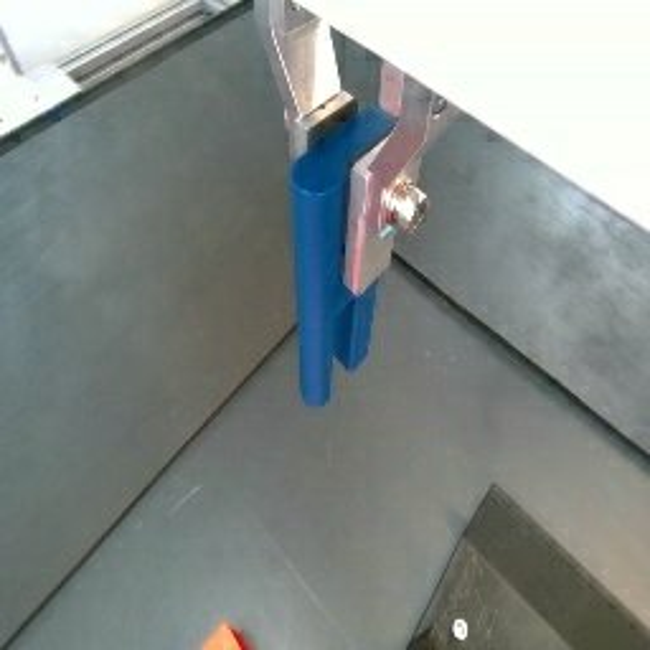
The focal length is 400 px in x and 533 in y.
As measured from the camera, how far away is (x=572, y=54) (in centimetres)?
6.0

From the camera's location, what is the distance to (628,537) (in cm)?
31.4

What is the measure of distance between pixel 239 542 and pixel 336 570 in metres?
0.078

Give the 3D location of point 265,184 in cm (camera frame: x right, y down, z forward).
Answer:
(-4.9, -10.2, 37.7)

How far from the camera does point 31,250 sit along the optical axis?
0.279 metres

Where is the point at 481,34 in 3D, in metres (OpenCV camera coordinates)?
(0.028, -0.038, 0.068)

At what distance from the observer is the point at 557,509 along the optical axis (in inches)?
12.73

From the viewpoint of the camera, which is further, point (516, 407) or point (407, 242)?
point (407, 242)

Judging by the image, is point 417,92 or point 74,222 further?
point 74,222

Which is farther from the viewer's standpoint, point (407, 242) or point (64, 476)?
point (407, 242)

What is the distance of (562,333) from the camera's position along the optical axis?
0.362 m

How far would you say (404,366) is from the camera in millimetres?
386

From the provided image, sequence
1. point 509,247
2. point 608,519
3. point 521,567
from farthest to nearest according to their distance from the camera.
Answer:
point 509,247, point 608,519, point 521,567

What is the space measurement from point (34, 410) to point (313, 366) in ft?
0.755

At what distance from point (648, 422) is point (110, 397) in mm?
443

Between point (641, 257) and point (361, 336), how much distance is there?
295mm

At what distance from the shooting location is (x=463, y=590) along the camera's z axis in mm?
291

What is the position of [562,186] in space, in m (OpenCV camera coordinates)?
(0.225, -0.097, 0.361)

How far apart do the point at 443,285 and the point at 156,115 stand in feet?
0.967

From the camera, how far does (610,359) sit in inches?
13.56

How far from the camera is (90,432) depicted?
0.993ft

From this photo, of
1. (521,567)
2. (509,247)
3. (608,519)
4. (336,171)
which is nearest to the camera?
(336,171)

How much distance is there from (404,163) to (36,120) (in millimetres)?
303
